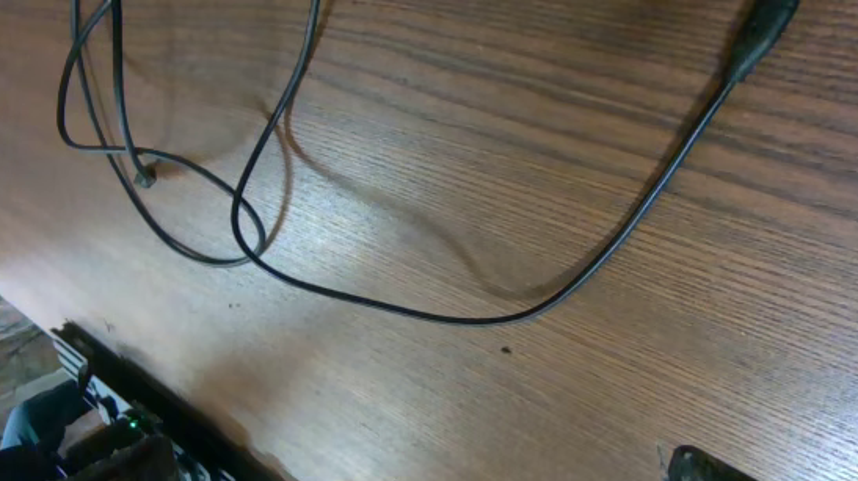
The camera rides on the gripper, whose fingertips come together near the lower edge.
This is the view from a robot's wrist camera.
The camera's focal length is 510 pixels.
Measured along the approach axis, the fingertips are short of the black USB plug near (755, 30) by 82 mm.
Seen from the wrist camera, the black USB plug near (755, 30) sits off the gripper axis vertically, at 76 mm up.
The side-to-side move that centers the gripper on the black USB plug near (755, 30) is 90 mm right.
